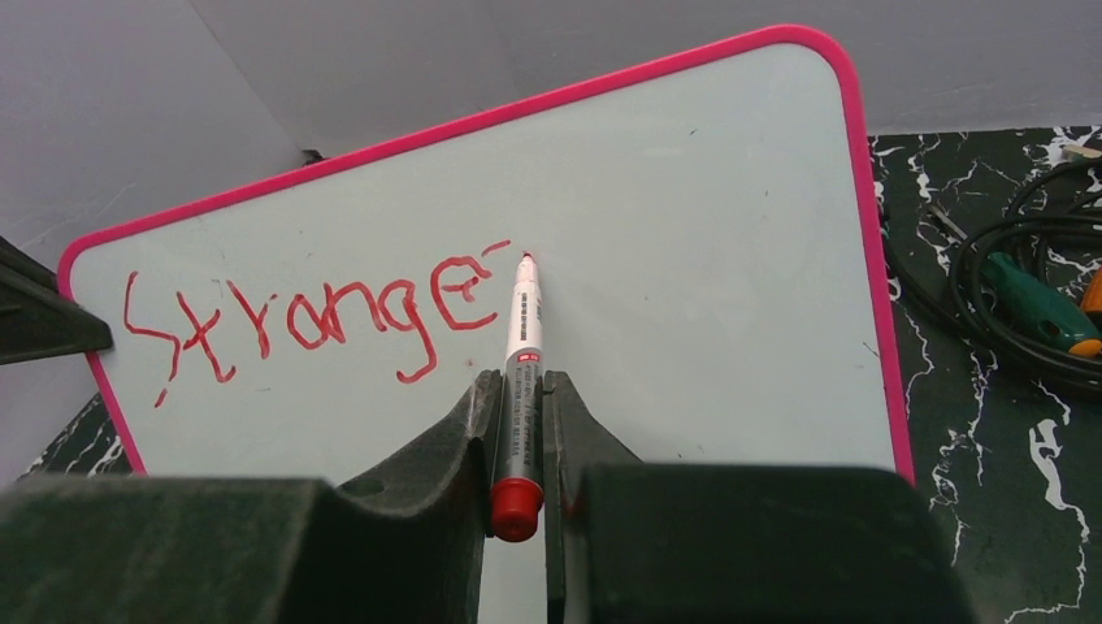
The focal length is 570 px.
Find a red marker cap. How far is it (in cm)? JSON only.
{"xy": [515, 494], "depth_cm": 10.3}
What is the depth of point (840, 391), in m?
0.215
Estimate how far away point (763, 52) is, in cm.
19.2
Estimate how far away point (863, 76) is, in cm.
47.3
